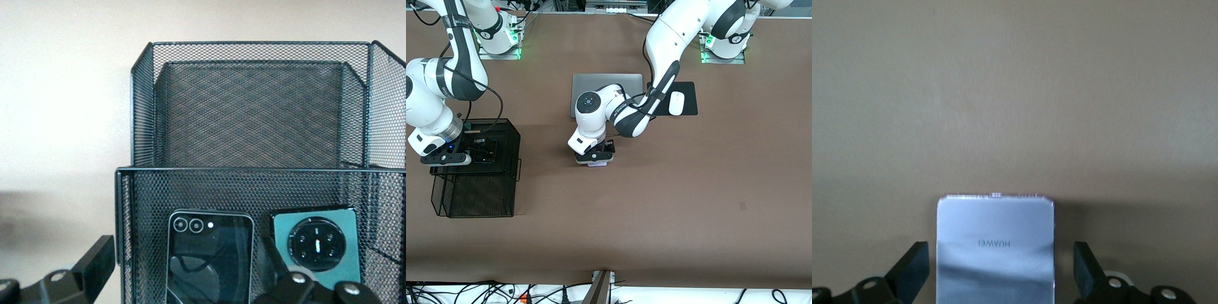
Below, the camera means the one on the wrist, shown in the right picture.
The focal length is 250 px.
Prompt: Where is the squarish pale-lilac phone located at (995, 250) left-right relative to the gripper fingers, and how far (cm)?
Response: 0.3 to the left

